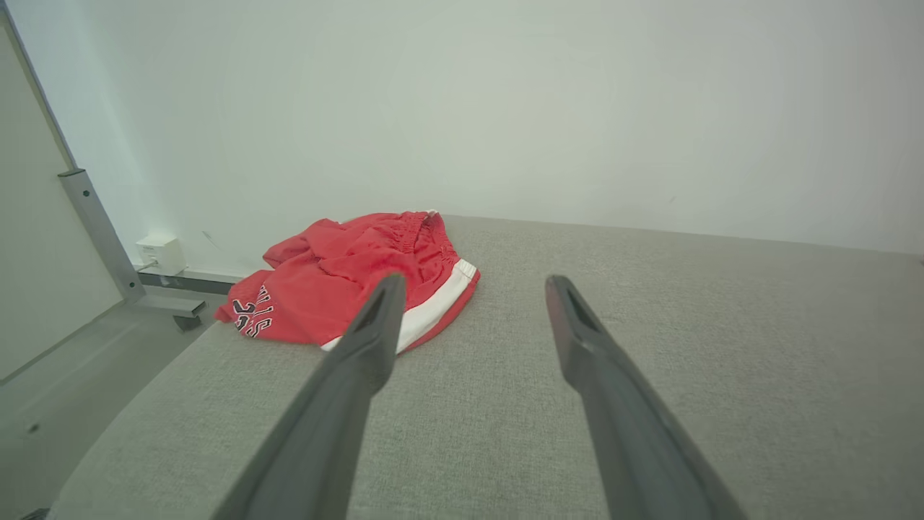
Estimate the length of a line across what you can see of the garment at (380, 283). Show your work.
Actual size ~ 24.5 cm
Endpoints: (230, 292), (479, 278)
Size in the image = sqrt((479 - 230)**2 + (292 - 278)**2) = 249 px
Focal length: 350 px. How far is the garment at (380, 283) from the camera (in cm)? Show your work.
Depth = focal length * actual size / size in the image = 350 * 24.5 / 249 = 34.4 cm
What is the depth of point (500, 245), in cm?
42.3
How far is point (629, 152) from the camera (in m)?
0.607
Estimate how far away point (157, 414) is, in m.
0.244
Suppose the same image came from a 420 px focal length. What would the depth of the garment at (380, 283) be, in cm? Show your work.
Depth = focal length * actual size / size in the image = 420 * 24.5 / 249 = 41.3 cm
